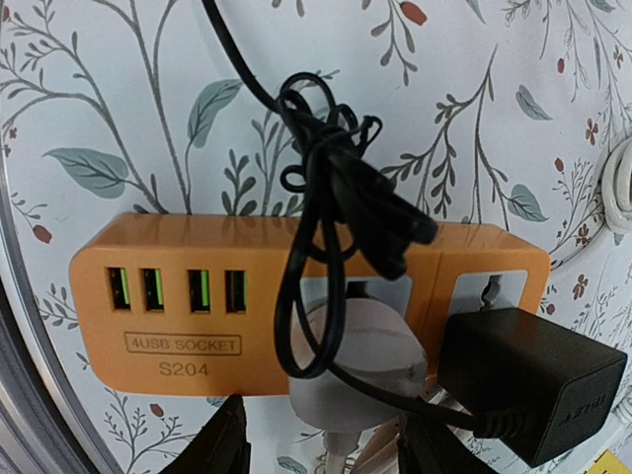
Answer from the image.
Do I correct left or right to get aligned with the orange power strip?

left

In the tool frame, what's the up-or-down component of the offset to the black adapter from the tool axis? Report lengths in cm.

2.8 up

Lateral shift needed to align the end effector with the white plug seen at 380,353? Report lengths in cm.

1.3 to the right

From where this photo was taken, how far away is the white plug seen at 380,353? Report lengths in cm.

7.4

sideways offset the black adapter vs gripper
Report lengths in cm.

4.6 to the right

Estimate depth: the orange power strip. Report lengths in cm.

7.9

